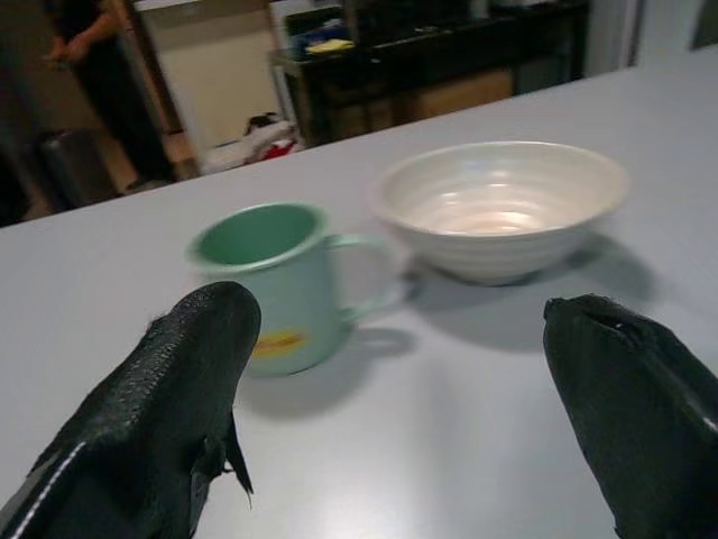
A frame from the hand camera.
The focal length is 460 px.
The depth of point column 376, row 194 minus the depth of point column 192, row 313 comes out to 23.8 cm.
The z-distance from the camera to point column 472, row 197 is 36.3 cm.
The camera's distance to point column 526, row 221 comes out to 34.0 cm.
The real-world distance between point column 427, row 395 and point column 682, row 355 is approximately 18.2 cm.
Straight-line distance, point column 376, row 194 to point column 472, row 197: 9.3 cm.
The camera's distance to point column 682, row 355 comes out to 6.8 cm.
From the viewpoint of this photo, point column 497, row 294 is 30.2 cm away.
The depth of point column 427, row 395 is 24.1 cm.
